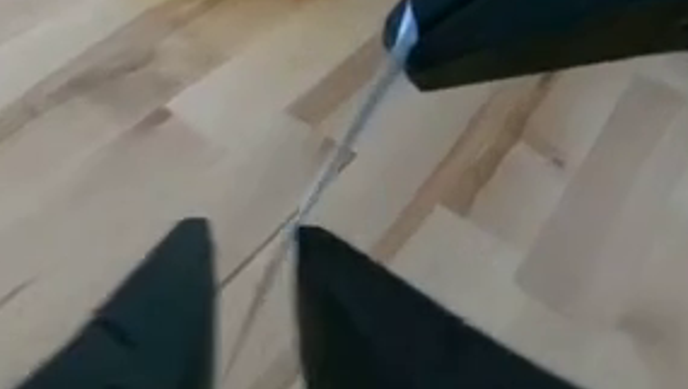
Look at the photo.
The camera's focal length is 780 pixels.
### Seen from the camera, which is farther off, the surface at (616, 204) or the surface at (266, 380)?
The surface at (616, 204).

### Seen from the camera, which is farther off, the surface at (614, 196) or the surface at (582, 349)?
The surface at (614, 196).

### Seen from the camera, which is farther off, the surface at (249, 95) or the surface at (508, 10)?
The surface at (249, 95).

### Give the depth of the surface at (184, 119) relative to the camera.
37.1 cm.

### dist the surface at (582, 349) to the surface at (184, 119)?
19.7 cm.

